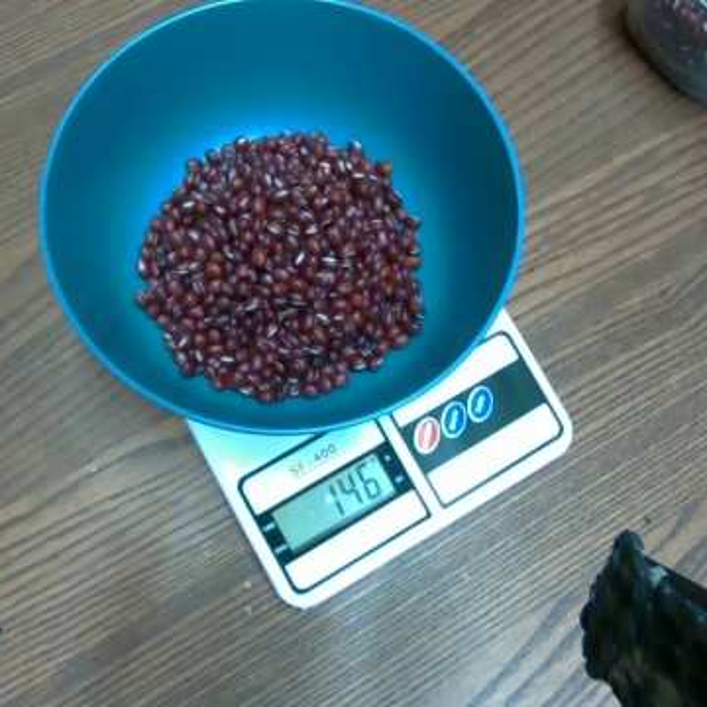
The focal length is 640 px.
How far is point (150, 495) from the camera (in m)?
0.293
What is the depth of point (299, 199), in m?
0.263
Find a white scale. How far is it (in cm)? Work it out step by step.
Position in the image: (344, 493)
Opposite edges: (240, 520), (535, 363)
Size in pixels = √((535 - 240)² + (520 - 363)²) = 334 px
Actual size ≈ 15.1 cm
Depth = focal length × actual size / size in pixels = 640 × 15.1 / 334 = 28.9 cm
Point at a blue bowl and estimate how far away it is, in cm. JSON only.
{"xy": [252, 67], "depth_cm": 26.7}
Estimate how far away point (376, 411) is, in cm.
20.3
